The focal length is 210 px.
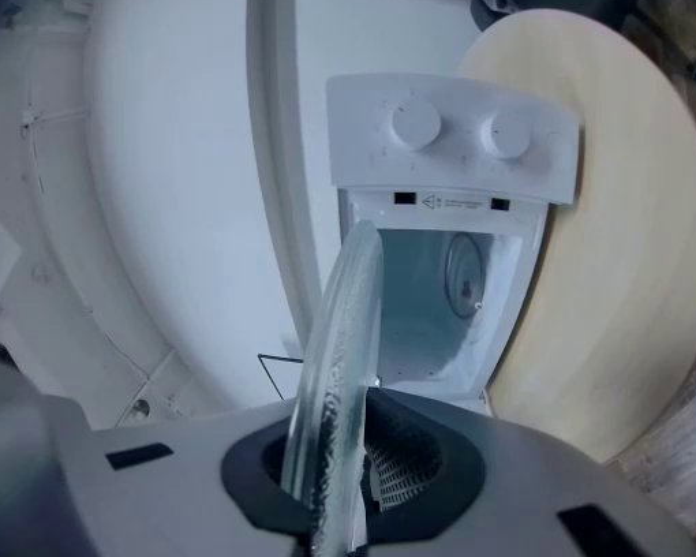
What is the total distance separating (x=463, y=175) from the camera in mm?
148

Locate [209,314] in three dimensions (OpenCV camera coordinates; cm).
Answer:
(-100.8, 24.7, 135.0)

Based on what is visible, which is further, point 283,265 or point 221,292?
point 221,292

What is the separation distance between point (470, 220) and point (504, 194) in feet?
0.147

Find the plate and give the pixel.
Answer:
(337,387)

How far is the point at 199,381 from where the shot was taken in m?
2.122

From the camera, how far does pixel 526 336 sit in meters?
0.216

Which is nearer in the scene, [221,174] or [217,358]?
[221,174]

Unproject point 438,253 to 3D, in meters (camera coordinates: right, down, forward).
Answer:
(0.222, -0.064, 0.476)

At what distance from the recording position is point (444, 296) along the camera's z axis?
0.496m

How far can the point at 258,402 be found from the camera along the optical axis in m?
2.045

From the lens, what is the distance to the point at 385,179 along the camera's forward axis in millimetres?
162

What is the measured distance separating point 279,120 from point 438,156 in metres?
0.953

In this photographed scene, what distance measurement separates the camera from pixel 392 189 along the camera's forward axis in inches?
7.55

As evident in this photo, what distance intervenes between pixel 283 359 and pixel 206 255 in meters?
0.758

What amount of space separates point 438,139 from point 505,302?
21.1cm

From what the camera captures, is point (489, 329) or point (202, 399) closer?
point (489, 329)

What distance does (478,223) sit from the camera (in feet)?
0.627
